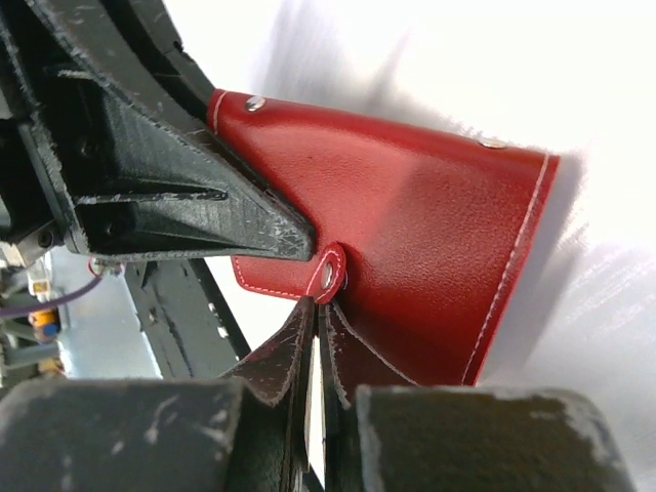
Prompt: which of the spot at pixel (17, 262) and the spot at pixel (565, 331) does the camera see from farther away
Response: the spot at pixel (17, 262)

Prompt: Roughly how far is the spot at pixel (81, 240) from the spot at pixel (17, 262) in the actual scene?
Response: 1.9 centimetres

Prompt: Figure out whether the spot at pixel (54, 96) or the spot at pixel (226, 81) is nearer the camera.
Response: the spot at pixel (54, 96)

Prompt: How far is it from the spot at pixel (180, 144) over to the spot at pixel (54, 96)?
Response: 3.7 centimetres

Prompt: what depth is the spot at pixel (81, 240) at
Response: 13.7 centimetres

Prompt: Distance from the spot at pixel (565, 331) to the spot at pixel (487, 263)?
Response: 2.7 centimetres

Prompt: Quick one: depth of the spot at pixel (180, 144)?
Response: 12.2 centimetres

